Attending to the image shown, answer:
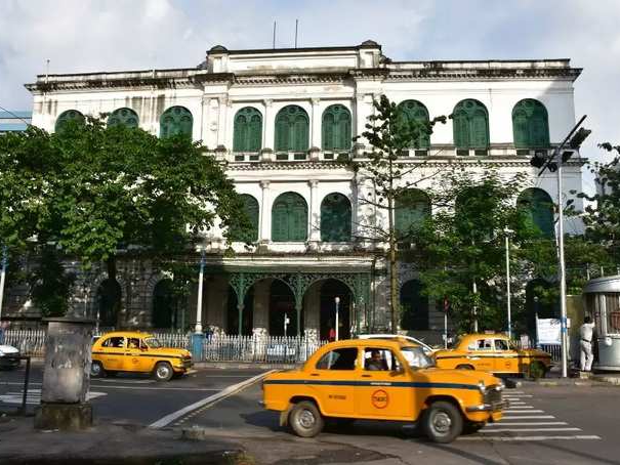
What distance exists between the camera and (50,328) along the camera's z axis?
10.6 meters

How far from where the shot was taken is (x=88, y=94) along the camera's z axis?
38175 millimetres

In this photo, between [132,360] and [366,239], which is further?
[366,239]

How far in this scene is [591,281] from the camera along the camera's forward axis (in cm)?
1946

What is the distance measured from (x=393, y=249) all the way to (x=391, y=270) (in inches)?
38.8

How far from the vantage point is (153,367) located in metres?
20.8

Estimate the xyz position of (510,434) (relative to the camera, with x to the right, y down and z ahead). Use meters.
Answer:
(3.50, 3.52, 10.31)

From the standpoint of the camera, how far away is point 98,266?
35.3 m

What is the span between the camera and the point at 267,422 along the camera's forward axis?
40.0 ft

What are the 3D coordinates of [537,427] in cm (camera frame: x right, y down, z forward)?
(420, 361, 1093)

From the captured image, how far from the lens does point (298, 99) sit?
3615cm

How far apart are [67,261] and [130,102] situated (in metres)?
10.5

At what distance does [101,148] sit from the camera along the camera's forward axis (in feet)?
87.5

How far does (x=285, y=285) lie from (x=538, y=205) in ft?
50.1

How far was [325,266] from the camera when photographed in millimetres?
31864

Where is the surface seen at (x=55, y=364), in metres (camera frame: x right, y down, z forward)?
(-4.40, 2.28, 10.46)

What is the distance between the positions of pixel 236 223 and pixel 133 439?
22.3 m

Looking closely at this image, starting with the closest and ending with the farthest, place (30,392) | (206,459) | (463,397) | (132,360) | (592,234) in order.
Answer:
(206,459) < (463,397) < (30,392) < (132,360) < (592,234)

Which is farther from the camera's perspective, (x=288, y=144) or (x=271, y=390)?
(x=288, y=144)

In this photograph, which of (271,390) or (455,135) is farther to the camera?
(455,135)

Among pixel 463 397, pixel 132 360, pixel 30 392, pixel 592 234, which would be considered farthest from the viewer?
pixel 592 234

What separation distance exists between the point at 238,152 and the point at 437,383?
28.5 metres

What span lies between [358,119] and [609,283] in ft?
62.6
